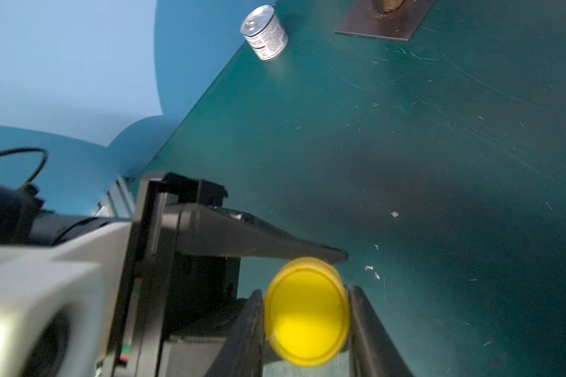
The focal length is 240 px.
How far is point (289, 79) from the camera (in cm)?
44.3
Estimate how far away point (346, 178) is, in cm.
30.8
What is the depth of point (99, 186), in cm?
53.3
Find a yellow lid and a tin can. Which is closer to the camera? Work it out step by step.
Yellow lid: pixel (307, 311), depth ≈ 8.7 cm
Tin can: pixel (264, 33), depth ≈ 45.6 cm
Comparison: 8.7 < 45.6
Closer to the camera: yellow lid
